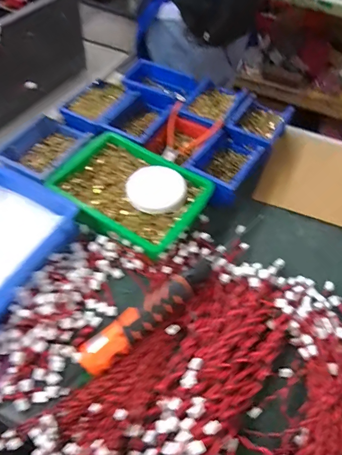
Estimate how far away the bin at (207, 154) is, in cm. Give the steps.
Edges: (250, 141), (211, 202)
True span parallel to the image plane ~ 14.2 cm
Apparent span = sqrt((250 - 211)**2 + (202 - 141)**2) = 72 px
Focal length ~ 360 px
Depth = focal length * true span / apparent span = 360 * 14.2 / 72 = 71.0 cm
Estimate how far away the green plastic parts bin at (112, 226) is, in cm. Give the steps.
Edges: (66, 162), (192, 224)
True span parallel to the image plane ~ 25.1 cm
Apparent span = sqrt((192 - 66)**2 + (224 - 162)**2) = 140 px
Depth = focal length * true span / apparent span = 360 * 25.1 / 140 = 64.5 cm
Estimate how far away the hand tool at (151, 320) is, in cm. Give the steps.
Edges: (81, 366), (211, 263)
True span parallel to the image plane ~ 24.2 cm
Apparent span = sqrt((211 - 81)**2 + (366 - 263)**2) = 166 px
Depth = focal length * true span / apparent span = 360 * 24.2 / 166 = 52.5 cm
